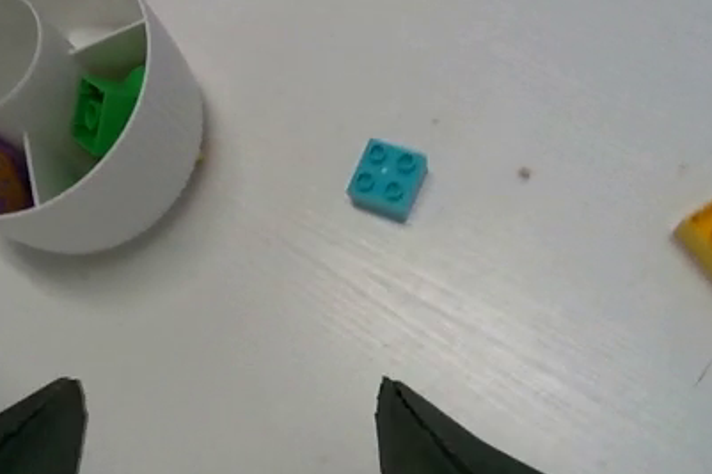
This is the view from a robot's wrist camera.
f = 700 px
<question>To swap the places of the square cyan brick at column 387, row 180 and the green brick at column 103, row 112, which way in the image must the green brick at column 103, row 112 move, left or right?</question>
<answer>right</answer>
<question>Which way, left or right in the camera view, would the square cyan brick at column 387, row 180 need to slide to close the horizontal gap with the green brick at column 103, row 112?</question>
<answer>left</answer>
